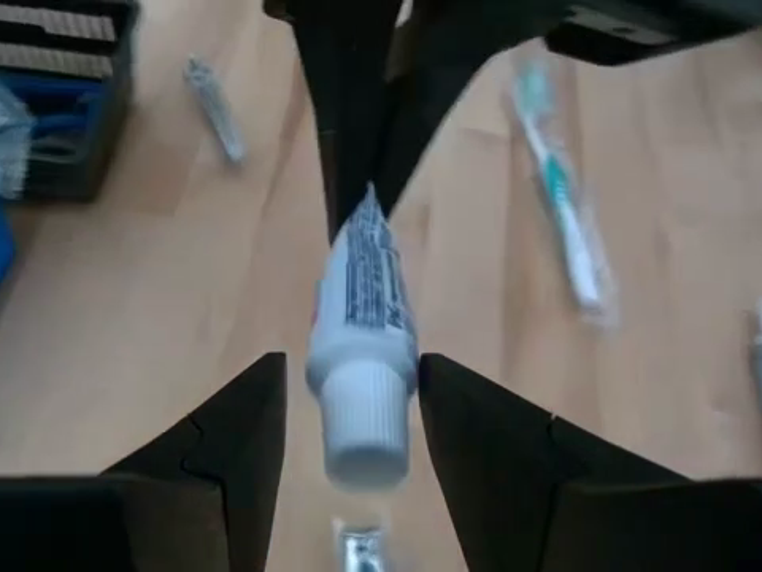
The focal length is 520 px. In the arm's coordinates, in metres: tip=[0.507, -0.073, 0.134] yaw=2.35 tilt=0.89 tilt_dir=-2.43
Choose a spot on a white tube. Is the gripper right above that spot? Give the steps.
White tube: pixel (362, 351)
Going straight down, the gripper lands at: (356, 380)
Gap right in the picture ≈ 0.000 m
Gap up in the picture ≈ 0.003 m
Picture right, in the arm's axes = (cos(yaw), sin(yaw)) = (cos(2.35), sin(2.35)) = (-0.703, 0.711)
Picture up, in the arm's axes = (-sin(yaw), cos(yaw)) = (-0.711, -0.703)
Move = gap right * picture right + gap up * picture up = 0.000 * (-0.703, 0.711) + 0.003 * (-0.711, -0.703) = (-0.002, -0.002) m
New position = tip + move = (0.507, -0.073) + (-0.002, -0.002) = (0.505, -0.075) m
Distance to move = sqrt((-0.002)^2 + (-0.002)^2) = 0.003 m
Lined up (within 0.02 m)? 0.003 < 0.02, so yes
